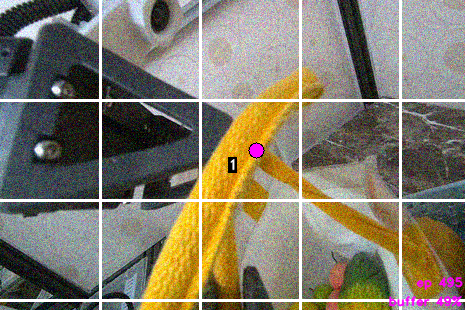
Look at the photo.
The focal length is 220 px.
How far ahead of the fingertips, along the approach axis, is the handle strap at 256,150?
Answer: 6 mm.
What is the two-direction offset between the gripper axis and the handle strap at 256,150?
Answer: Right: 10 mm, up: 55 mm.
